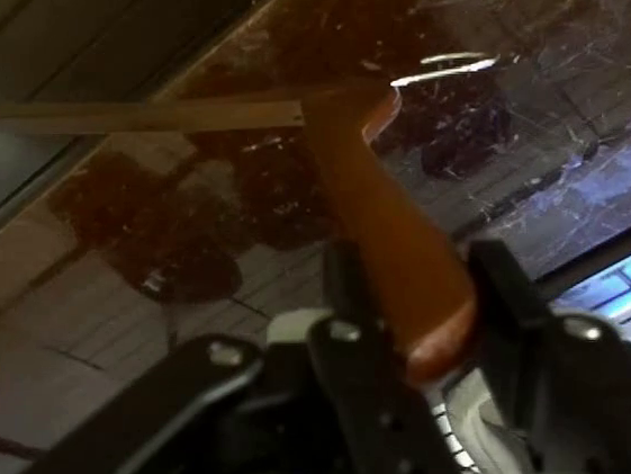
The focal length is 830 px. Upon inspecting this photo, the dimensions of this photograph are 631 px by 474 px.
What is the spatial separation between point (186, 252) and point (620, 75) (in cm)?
32.2

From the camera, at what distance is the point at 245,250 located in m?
0.617

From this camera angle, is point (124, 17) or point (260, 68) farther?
point (124, 17)

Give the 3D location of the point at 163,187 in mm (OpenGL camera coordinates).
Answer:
(-101, 33, -542)

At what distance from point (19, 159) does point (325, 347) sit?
519mm

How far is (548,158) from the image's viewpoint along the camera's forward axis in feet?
1.970

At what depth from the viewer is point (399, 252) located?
0.524 feet

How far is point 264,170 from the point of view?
550mm

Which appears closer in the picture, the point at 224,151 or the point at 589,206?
the point at 224,151

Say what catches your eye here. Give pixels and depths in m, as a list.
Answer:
- bright metal hook (447, 74): 0.515 m

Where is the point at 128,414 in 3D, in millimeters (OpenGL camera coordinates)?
(-24, -23, -106)

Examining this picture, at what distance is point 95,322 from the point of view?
25.77 inches

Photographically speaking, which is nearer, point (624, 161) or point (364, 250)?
point (364, 250)

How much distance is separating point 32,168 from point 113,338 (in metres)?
0.177

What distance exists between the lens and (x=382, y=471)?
0.299 feet

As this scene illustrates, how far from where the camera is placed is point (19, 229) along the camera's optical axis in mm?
550

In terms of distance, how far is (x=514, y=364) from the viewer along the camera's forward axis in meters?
0.141

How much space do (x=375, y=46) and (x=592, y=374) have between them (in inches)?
15.43
